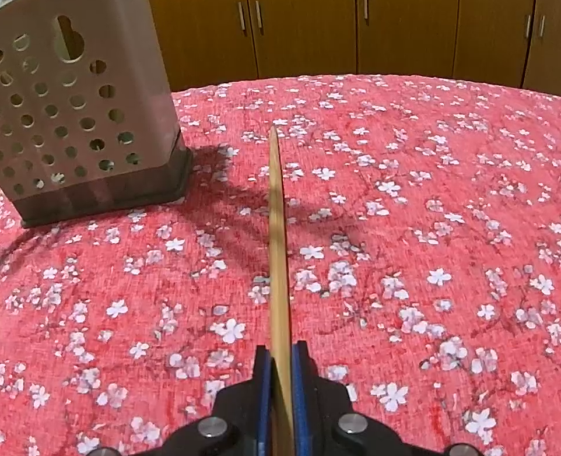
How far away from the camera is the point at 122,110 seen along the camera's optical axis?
166mm

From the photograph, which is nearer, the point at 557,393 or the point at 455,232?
the point at 557,393

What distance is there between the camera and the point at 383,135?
0.238m

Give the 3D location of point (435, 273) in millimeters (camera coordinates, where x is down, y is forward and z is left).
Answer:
(19, 149, -69)

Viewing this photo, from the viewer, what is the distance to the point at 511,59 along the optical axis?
1.210 m

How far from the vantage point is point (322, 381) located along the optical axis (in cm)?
9.4

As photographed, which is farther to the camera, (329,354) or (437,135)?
(437,135)

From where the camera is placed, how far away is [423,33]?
117.4cm

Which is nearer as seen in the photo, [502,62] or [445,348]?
[445,348]

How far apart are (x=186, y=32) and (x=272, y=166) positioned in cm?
119.7

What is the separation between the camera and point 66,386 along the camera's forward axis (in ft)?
0.404

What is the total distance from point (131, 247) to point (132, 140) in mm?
58

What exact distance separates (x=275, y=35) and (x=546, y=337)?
1309 millimetres

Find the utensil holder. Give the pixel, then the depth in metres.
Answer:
(61, 111), 0.158 metres

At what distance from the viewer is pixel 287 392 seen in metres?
0.110

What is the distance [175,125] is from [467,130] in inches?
8.25

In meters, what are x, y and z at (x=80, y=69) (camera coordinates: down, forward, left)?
(-0.081, 0.144, 0.097)

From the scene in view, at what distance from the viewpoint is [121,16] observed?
0.431 ft
